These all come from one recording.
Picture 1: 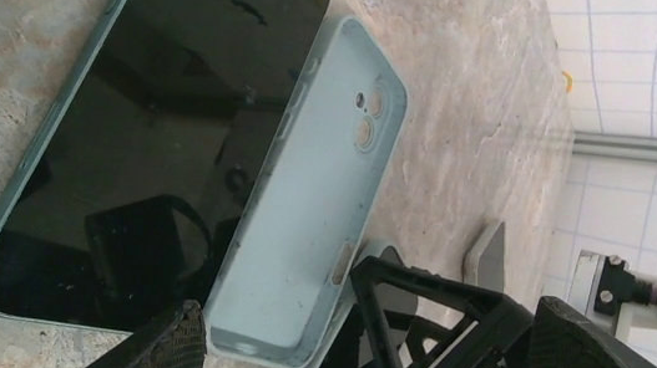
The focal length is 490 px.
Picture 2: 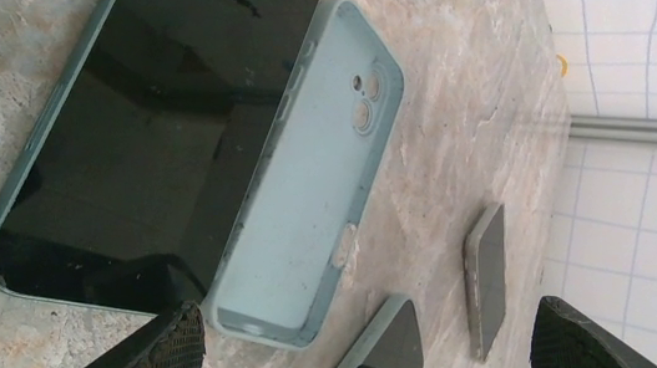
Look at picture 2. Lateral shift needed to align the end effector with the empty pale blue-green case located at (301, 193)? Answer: 0.028 m to the left.
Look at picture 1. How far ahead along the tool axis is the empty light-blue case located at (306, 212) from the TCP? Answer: About 0.112 m.
